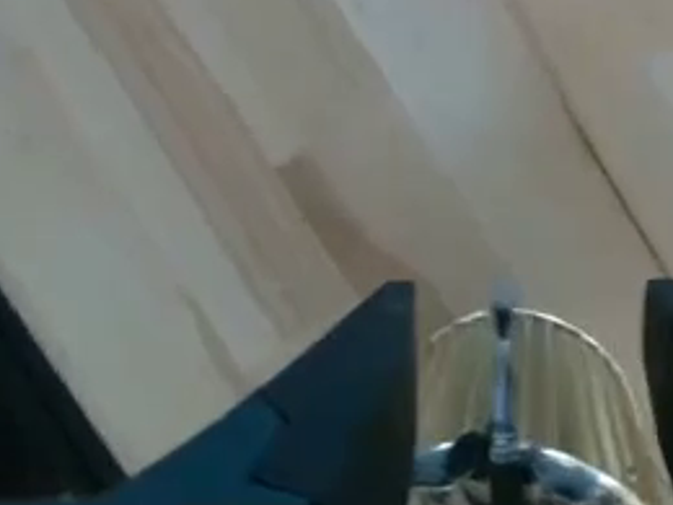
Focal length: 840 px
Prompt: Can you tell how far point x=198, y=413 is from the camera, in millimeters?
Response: 283 millimeters

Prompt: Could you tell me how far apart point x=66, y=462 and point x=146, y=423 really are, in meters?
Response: 0.031 meters

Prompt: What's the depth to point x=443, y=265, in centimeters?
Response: 25.5 centimeters

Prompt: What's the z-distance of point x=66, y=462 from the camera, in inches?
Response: 11.7 inches

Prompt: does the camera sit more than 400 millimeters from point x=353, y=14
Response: No

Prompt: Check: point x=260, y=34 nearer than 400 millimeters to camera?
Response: Yes

